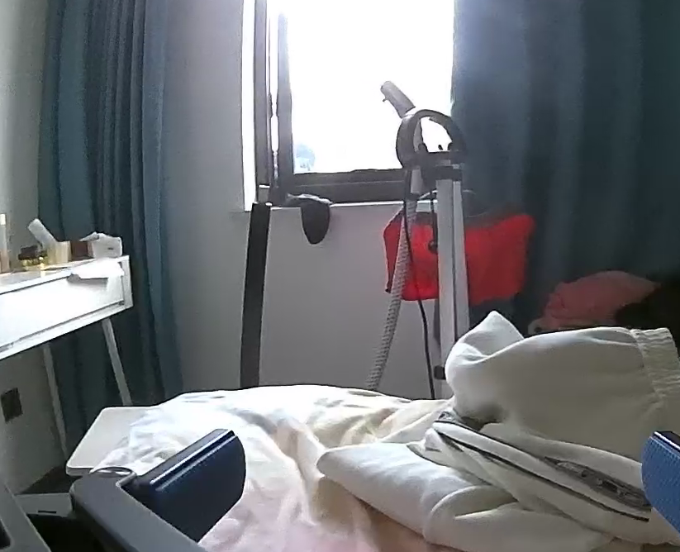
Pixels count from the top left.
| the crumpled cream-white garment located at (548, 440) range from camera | 0.5 meters |
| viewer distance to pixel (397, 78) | 1.9 meters |
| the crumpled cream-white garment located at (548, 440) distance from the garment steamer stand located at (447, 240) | 0.8 meters |
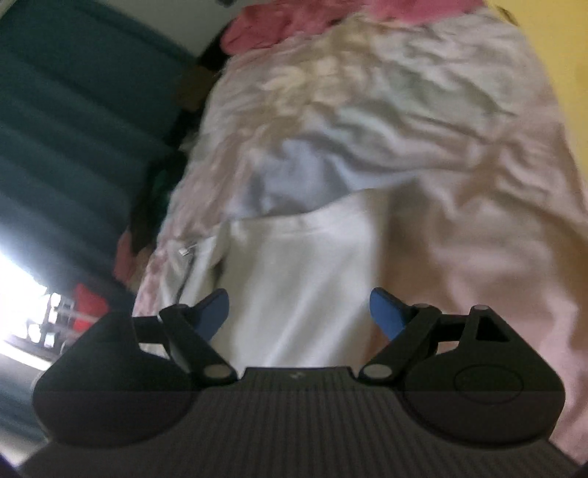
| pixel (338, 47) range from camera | 0.4 meters |
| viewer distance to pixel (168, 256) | 0.6 meters |
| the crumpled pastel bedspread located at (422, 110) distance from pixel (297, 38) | 0.5 meters |
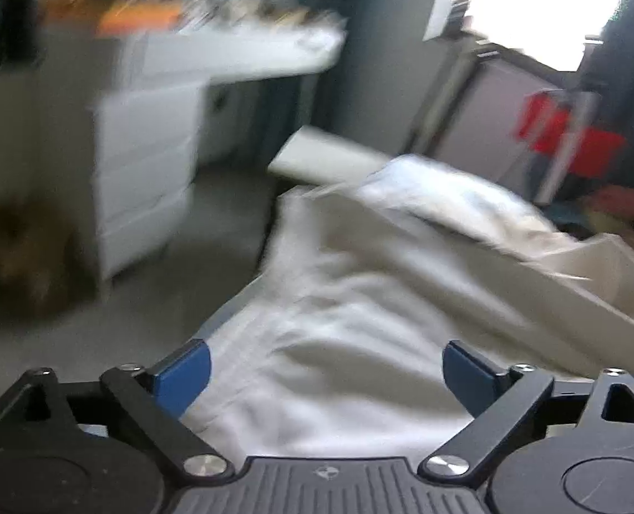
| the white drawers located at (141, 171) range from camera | 1.1 meters |
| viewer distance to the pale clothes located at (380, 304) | 0.4 meters |
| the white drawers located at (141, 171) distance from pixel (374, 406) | 1.0 meters |
